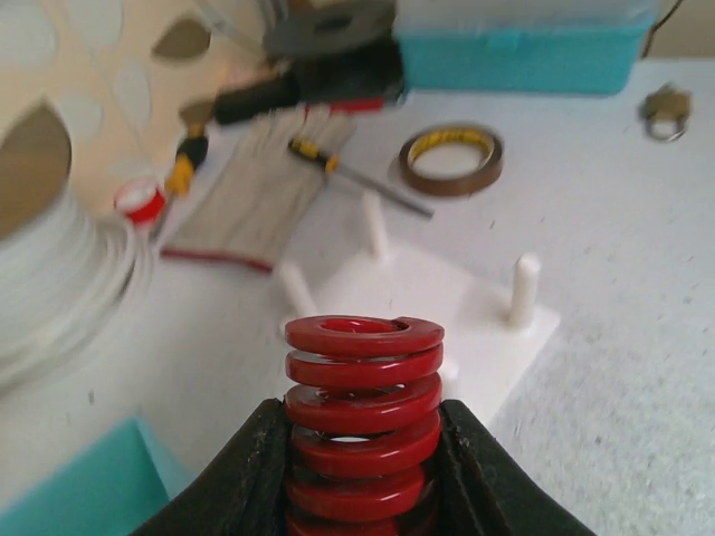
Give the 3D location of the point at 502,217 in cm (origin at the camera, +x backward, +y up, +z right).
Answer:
(-37.4, 4.8, 11.8)

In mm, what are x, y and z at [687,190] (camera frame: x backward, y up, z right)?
(-352, 68, 264)

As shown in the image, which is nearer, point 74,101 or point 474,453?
point 474,453

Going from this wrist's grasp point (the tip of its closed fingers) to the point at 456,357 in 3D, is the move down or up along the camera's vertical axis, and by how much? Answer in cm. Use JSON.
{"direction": "down", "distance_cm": 2.4}

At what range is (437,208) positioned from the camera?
0.40m

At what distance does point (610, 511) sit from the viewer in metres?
0.22

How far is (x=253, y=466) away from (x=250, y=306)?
308mm

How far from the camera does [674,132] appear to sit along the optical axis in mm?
400

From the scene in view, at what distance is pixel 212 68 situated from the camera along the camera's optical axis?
25.15 inches

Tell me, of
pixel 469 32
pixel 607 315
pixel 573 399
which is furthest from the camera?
pixel 469 32

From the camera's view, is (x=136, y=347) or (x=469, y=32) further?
(x=469, y=32)

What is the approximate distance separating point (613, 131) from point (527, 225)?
0.16 m

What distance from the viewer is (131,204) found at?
1.503ft

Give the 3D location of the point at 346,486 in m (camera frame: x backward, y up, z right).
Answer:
(-0.079, -0.039, -0.003)

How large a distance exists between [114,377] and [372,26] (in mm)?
493

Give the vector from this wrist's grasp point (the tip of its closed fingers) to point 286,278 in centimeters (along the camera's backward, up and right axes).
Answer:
(-19.8, 3.0, -5.3)

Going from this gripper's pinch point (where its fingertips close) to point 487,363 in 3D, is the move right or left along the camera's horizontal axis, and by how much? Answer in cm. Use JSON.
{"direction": "right", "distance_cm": 8.1}

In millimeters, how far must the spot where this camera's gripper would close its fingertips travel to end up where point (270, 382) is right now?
228

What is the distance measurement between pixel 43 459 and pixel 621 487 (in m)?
0.37

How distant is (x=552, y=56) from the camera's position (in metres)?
0.45

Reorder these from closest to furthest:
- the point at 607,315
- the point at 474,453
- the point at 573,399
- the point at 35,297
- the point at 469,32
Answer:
the point at 474,453
the point at 573,399
the point at 607,315
the point at 35,297
the point at 469,32

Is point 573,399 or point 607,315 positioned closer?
point 573,399

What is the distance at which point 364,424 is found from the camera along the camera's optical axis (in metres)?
0.08

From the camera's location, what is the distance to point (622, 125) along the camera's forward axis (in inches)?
16.78

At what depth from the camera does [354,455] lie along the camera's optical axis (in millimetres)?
77

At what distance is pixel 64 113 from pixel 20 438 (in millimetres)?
350

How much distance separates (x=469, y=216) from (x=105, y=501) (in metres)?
0.33
